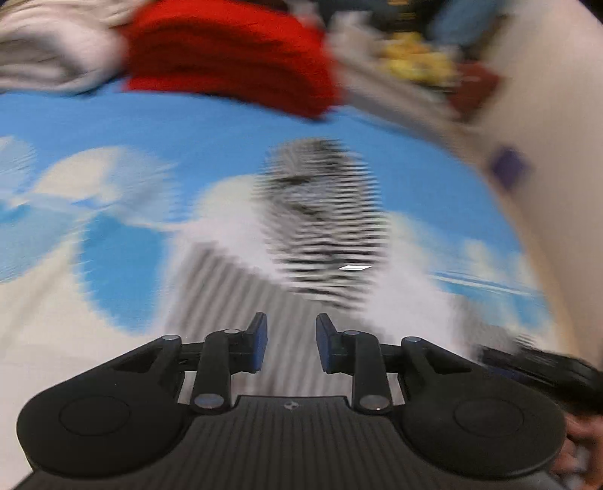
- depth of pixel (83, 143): 38.6 centimeters
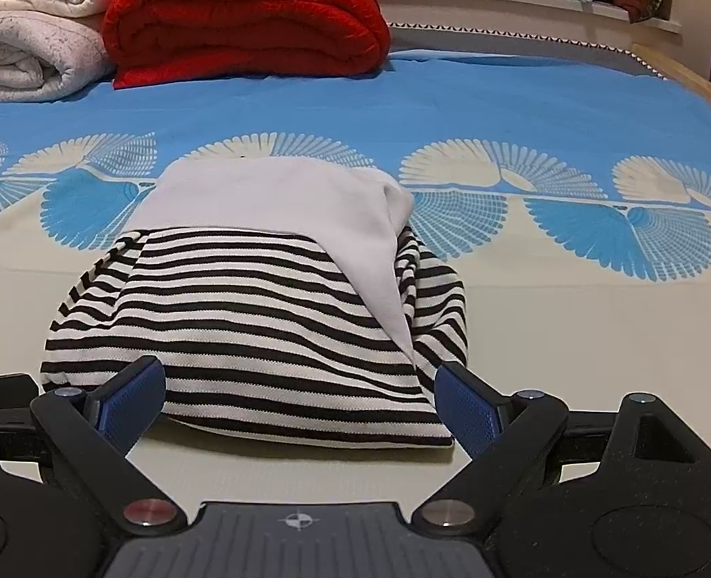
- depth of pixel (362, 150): 66.9 centimeters
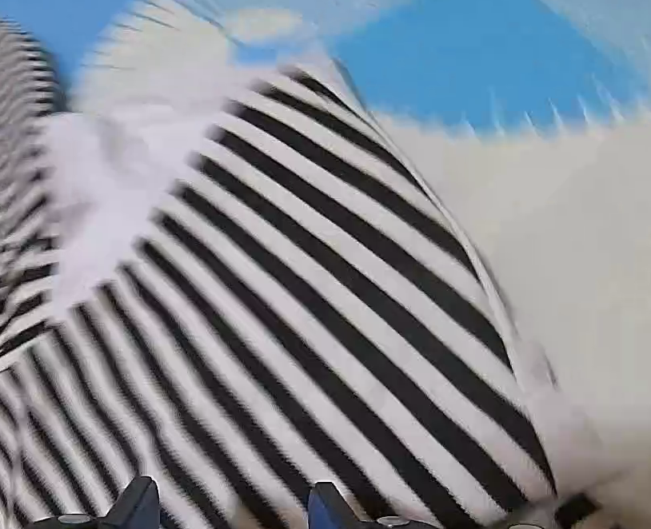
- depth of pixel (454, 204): 25.6 centimeters
